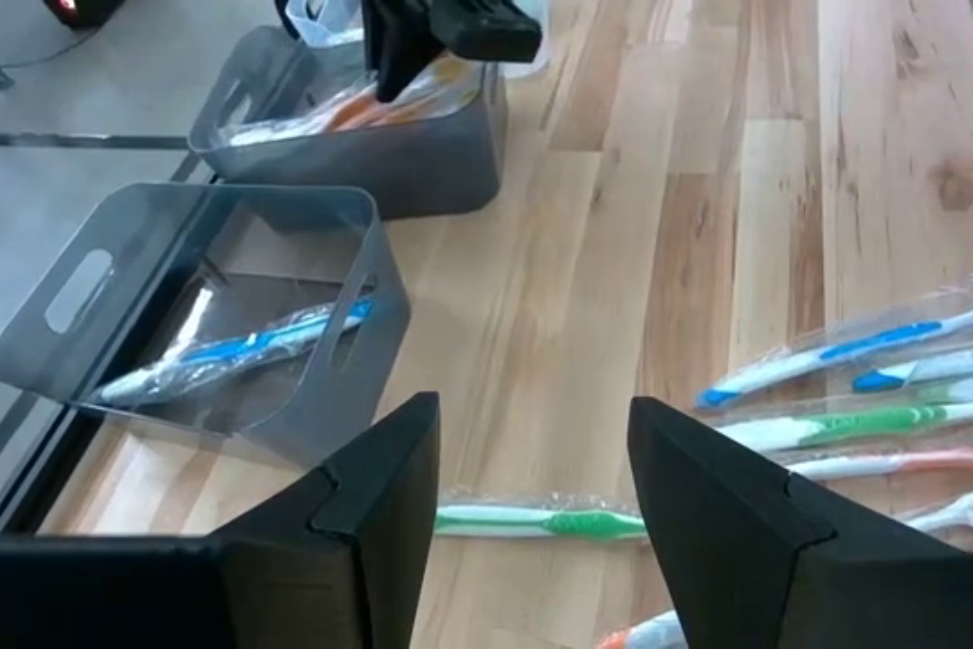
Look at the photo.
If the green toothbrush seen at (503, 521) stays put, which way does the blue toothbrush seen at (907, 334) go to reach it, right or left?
left
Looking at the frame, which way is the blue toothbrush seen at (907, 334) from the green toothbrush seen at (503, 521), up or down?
up
